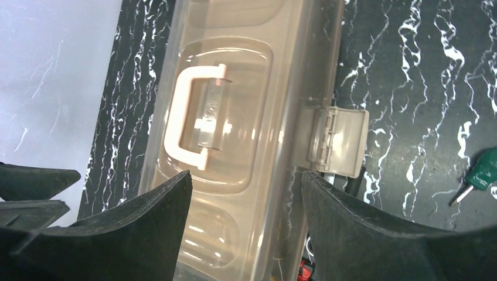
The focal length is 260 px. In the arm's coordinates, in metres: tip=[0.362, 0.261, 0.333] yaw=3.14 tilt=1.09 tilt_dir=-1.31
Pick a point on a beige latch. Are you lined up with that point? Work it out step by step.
Beige latch: pixel (344, 133)
Spot straight below the gripper: (328, 180)
Offset right in the image ≈ 0.038 m
Offset up in the image ≈ 0.061 m
Image right, in the arm's axes = (cos(yaw), sin(yaw)) = (cos(3.14), sin(3.14)) = (-1.000, 0.002)
Image up, in the arm's axes = (-sin(yaw), cos(yaw)) = (-0.002, -1.000)
Move = offset right * image right + offset up * image up = 0.038 * (-1.000, 0.002) + 0.061 * (-0.002, -1.000) = (-0.038, -0.061) m
New position = tip + move = (0.362, 0.261) + (-0.038, -0.061) = (0.324, 0.200) m
Length of the move = sqrt((-0.038)^2 + (-0.061)^2) = 0.072 m
Lined up (within 0.02 m)? 0.072 >= 0.02, so no
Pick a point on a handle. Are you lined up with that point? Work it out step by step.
Handle: pixel (196, 72)
Spot straight below the gripper: (328, 180)
Offset right in the image ≈ -0.110 m
Offset up in the image ≈ 0.125 m
Image right, in the arm's axes = (cos(yaw), sin(yaw)) = (cos(3.14), sin(3.14)) = (-1.000, 0.002)
Image up, in the arm's axes = (-sin(yaw), cos(yaw)) = (-0.002, -1.000)
Move = offset right * image right + offset up * image up = -0.110 * (-1.000, 0.002) + 0.125 * (-0.002, -1.000) = (0.110, -0.125) m
New position = tip + move = (0.362, 0.261) + (0.110, -0.125) = (0.472, 0.136) m
Length of the move = sqrt(0.110^2 + (-0.125)^2) = 0.167 m
Lined up (within 0.02 m)? 0.167 >= 0.02, so no
